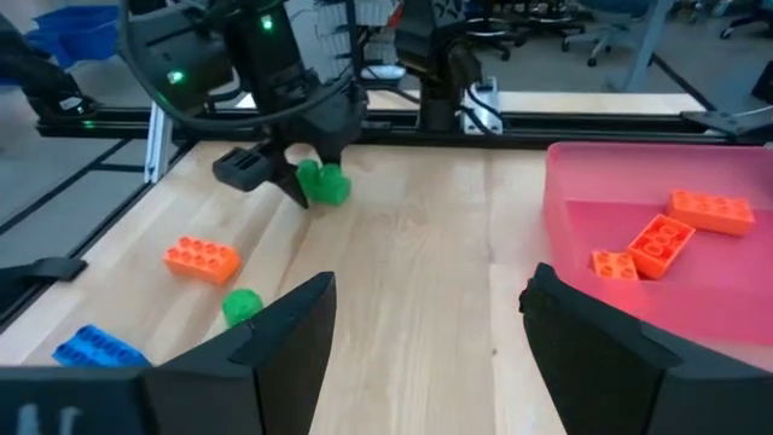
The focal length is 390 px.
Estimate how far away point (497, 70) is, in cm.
291.7
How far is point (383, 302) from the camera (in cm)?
32.9
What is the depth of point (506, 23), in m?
3.418
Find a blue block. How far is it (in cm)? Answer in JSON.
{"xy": [92, 349], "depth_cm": 28.9}
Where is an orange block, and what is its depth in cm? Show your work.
Location: (199, 259)
Edge pixels: (197, 277), (206, 240)
Apparent size = √((206 − 197)² + (277 − 240)²) = 38 px
Actual size ≈ 3.5 cm
Distance from the camera = focal length × actual size / apparent size = 390 × 3.5 / 38 = 35.9 cm
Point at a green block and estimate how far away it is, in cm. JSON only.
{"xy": [243, 302], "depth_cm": 29.5}
